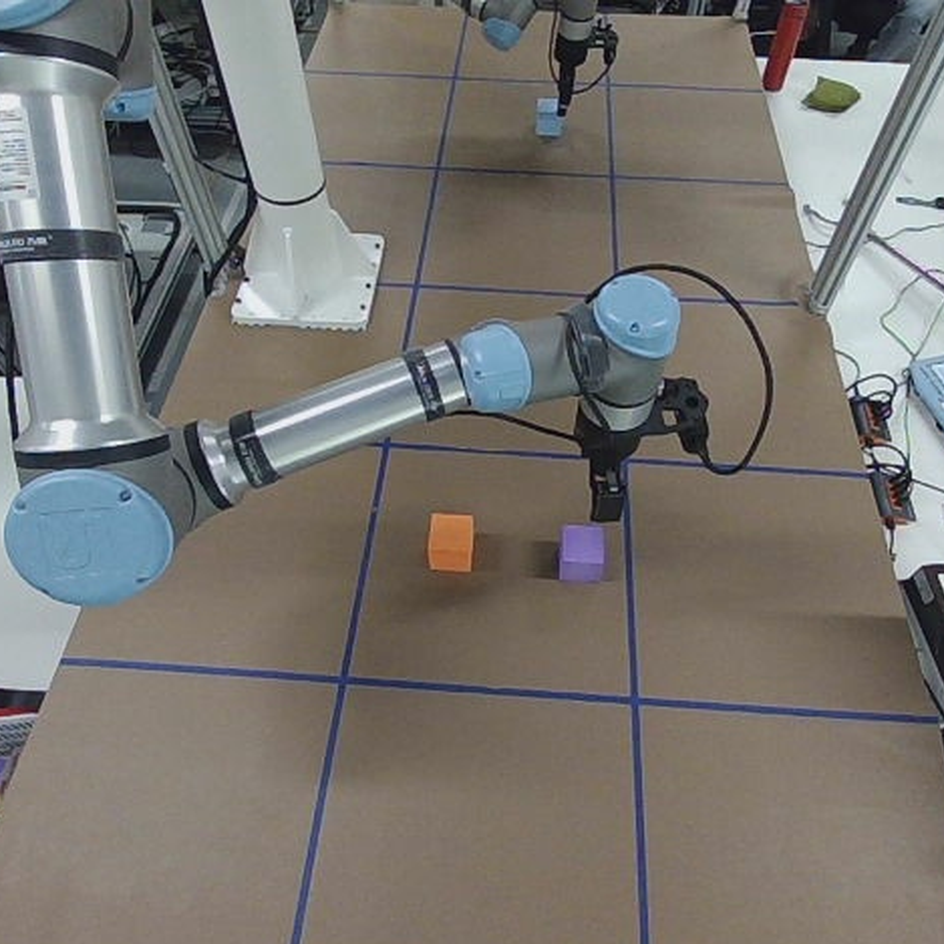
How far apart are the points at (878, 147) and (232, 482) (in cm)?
109.9
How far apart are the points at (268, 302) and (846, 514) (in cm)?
109.4
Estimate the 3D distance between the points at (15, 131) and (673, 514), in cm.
95.7
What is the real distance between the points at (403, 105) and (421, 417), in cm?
140.3
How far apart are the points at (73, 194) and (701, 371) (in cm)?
106.3
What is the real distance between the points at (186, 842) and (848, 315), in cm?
153.9
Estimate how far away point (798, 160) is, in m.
1.918
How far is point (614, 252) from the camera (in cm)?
154.8
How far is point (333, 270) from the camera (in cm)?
142.7
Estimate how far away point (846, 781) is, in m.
0.944
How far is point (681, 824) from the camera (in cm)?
91.6
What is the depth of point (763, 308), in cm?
145.0
